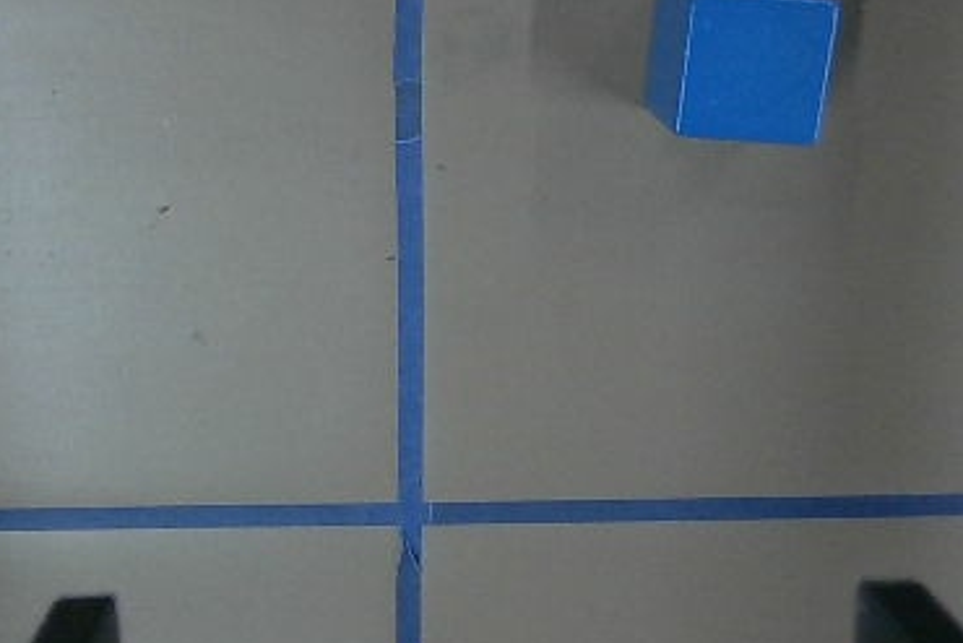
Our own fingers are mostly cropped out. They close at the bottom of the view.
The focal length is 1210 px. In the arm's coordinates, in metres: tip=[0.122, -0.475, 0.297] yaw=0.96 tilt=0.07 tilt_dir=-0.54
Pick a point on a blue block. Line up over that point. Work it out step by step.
Blue block: at (740, 50)
Going straight down, the gripper lands at: (419, 190)
Gap right in the image ≈ 0.105 m
Gap up in the image ≈ 0.054 m
Image right, in the arm's axes = (cos(yaw), sin(yaw)) = (cos(0.96), sin(0.96)) = (0.574, 0.819)
Image up, in the arm's axes = (-sin(yaw), cos(yaw)) = (-0.819, 0.574)
Move = gap right × image right + gap up × image up = 0.105 × (0.574, 0.819) + 0.054 × (-0.819, 0.574) = (0.016, 0.117) m
New position = tip + move = (0.122, -0.475) + (0.016, 0.117) = (0.138, -0.358) m
Length of the move = √(0.016² + 0.117²) = 0.118 m
Lined up before the move (within 0.02 m)? 0.118 ≥ 0.02, so no
